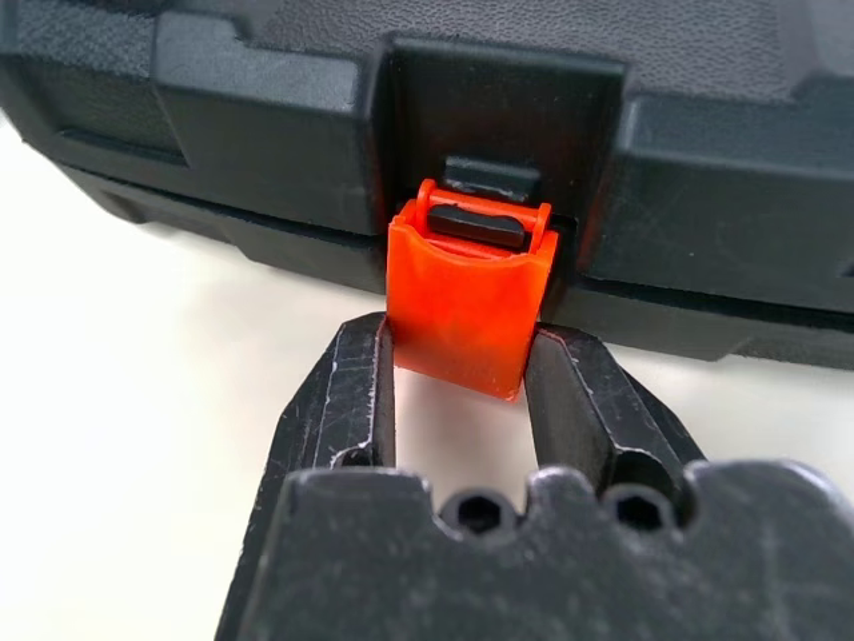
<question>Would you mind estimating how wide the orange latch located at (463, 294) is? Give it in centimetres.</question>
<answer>2.5</answer>
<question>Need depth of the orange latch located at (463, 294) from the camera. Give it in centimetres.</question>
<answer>8.5</answer>
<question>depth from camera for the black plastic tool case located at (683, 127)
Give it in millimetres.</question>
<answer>71</answer>
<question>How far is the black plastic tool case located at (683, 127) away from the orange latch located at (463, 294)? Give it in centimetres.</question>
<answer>3.9</answer>
